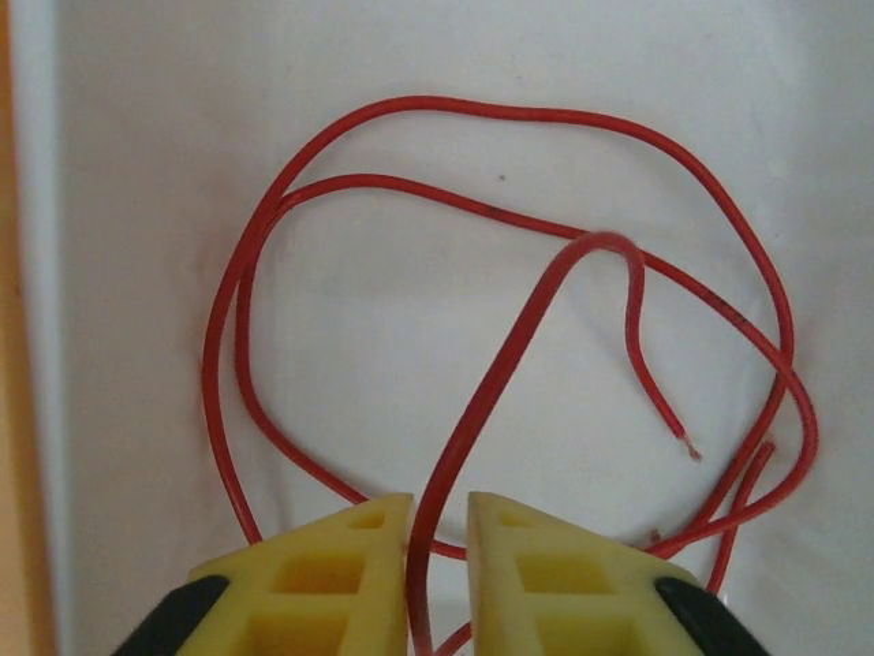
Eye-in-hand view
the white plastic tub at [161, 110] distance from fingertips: 8.7 centimeters
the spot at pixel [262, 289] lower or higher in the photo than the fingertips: higher
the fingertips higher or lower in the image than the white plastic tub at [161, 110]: lower
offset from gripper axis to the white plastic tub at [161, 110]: 5.0 centimeters to the left / 6.4 centimeters up
